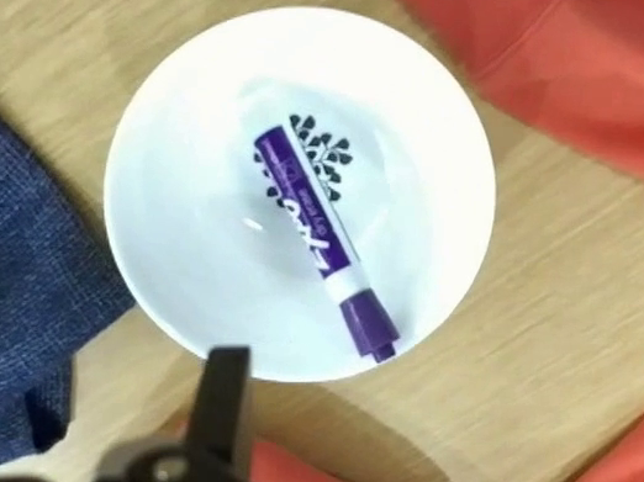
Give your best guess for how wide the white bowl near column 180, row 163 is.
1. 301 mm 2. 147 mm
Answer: 2.
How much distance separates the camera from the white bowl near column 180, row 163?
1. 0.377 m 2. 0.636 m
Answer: 1.
